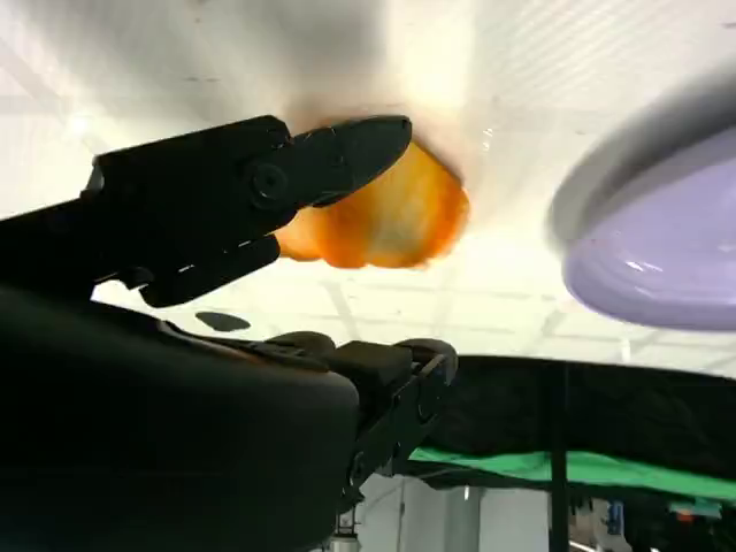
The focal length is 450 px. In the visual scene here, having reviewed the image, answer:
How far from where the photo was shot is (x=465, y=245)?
26.4cm

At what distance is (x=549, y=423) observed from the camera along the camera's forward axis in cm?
73.8

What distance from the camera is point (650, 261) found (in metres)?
0.24

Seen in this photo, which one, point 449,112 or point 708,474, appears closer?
point 449,112

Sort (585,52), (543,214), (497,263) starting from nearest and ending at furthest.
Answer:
(585,52) → (543,214) → (497,263)

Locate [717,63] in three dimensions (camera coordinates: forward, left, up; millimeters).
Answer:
(138, -108, 67)

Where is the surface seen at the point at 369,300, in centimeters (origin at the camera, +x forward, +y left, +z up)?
(37.2, -0.1, -1.7)

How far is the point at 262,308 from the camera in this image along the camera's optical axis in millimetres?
432

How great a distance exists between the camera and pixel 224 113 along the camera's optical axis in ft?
0.60

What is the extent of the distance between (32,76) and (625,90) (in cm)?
22.3

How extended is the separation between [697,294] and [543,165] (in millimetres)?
153

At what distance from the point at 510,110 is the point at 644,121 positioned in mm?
48

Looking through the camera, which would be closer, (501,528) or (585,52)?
(585,52)

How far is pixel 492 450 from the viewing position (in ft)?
2.45

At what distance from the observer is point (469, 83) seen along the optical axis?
15.4 cm

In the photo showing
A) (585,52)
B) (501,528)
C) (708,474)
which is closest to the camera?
(585,52)

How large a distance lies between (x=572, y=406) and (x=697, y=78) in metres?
0.69

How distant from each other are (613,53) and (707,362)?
39.9 cm

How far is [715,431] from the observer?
2.341 ft

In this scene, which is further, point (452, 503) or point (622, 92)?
point (452, 503)

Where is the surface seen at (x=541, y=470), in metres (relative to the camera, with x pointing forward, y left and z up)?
(0.767, -0.296, -0.327)

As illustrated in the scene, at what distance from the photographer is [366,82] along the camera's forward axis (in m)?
0.16

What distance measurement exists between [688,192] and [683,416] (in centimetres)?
70.2
